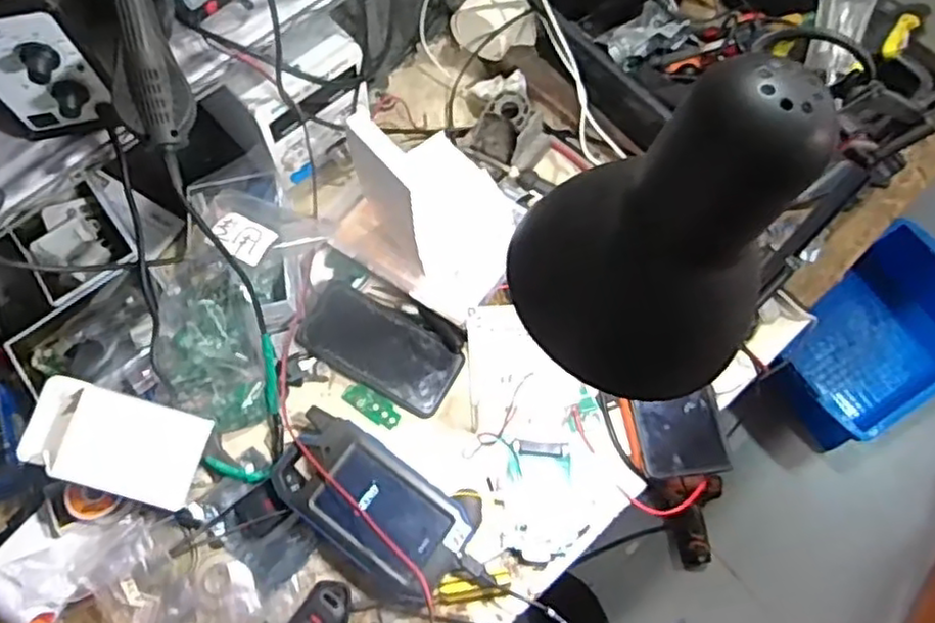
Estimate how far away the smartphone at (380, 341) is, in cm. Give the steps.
Edge pixels: (307, 302), (454, 381)
Actual size across the line of sight ≈ 16.8 cm
Size in the image = sqrt((454 - 307)^2 + (381 - 302)^2) = 167 px
Focal length ≈ 690 px
Distance from the camera = focal length * actual size / size in the image = 690 * 16.8 / 167 = 69.4 cm
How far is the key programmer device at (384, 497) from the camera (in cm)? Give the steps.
Edge pixels: (283, 454), (444, 576)
Actual size across the line of sight ≈ 18.4 cm
Size in the image = sqrt((444 - 283)^2 + (576 - 454)^2) = 202 px
Distance from the camera = focal length * actual size / size in the image = 690 * 18.4 / 202 = 62.9 cm
